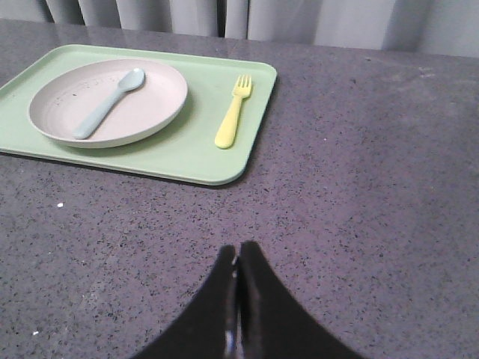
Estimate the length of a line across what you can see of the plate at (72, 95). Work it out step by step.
Actual size ≈ 19.2 cm
Edge pixels: (29, 118), (187, 89)
Size in pixels = √((187 - 29)² + (118 - 89)²) = 161 px
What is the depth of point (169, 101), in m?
0.502
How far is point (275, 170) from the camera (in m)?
0.406
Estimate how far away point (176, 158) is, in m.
0.420
